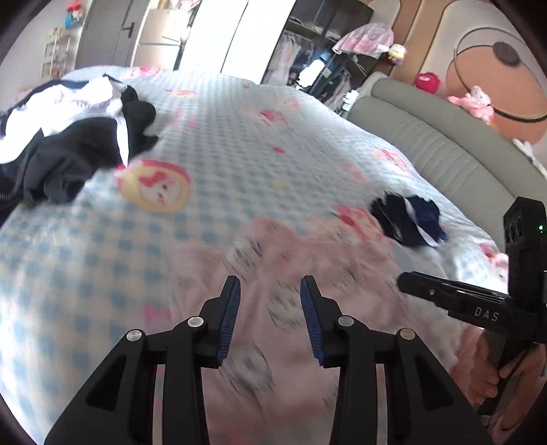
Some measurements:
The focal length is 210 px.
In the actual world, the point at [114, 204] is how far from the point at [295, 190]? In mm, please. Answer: It's about 290 millimeters.
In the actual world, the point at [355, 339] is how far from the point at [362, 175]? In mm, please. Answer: It's about 629 millimeters.
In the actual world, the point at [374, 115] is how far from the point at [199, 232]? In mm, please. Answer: It's about 1403 millimeters.
